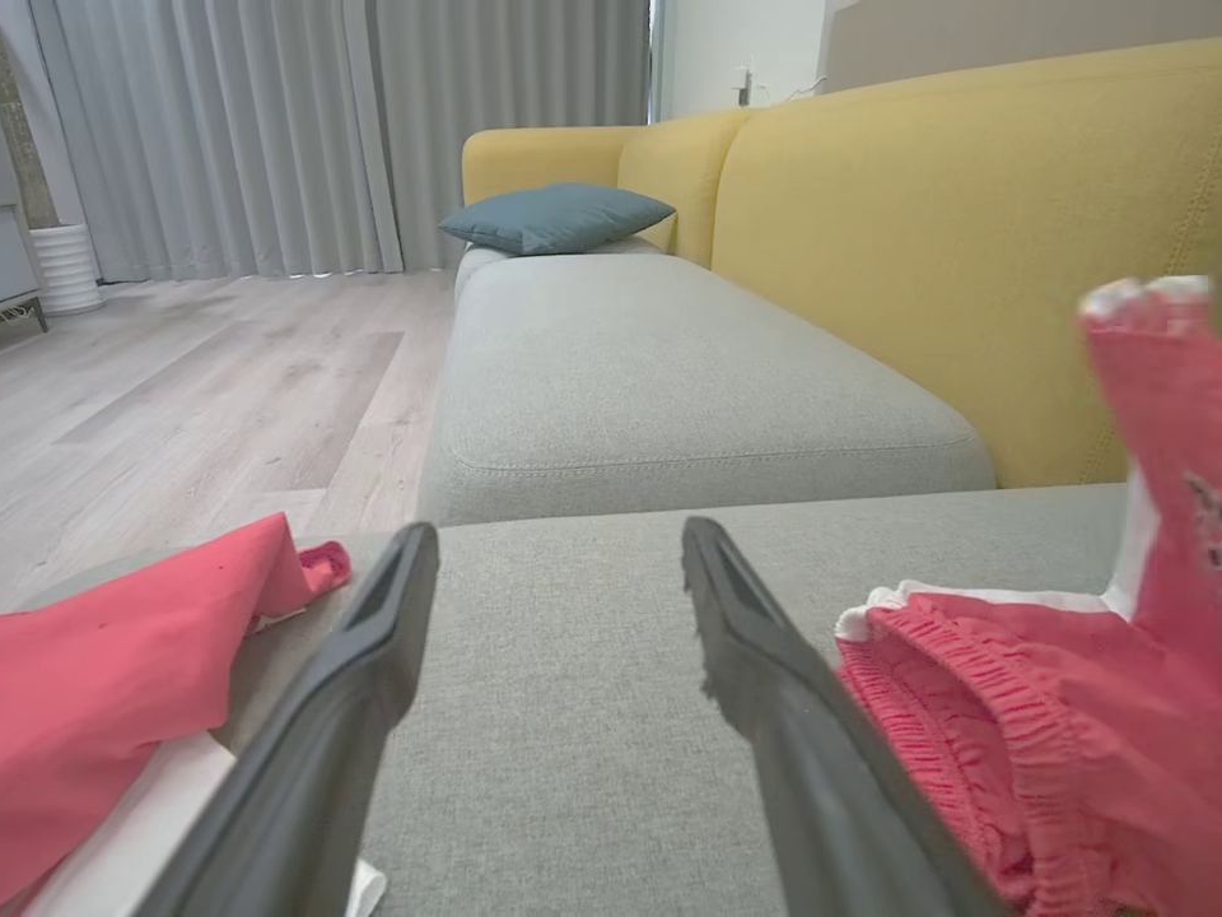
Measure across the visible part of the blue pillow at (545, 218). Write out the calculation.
Physical size ≈ 65.3 cm
Edge pixels: (439, 225), (673, 211)
Size in the image = √((673 − 439)² + (225 − 211)²) = 234 px
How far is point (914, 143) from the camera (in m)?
0.765
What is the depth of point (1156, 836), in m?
0.149
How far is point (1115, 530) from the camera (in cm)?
35.5
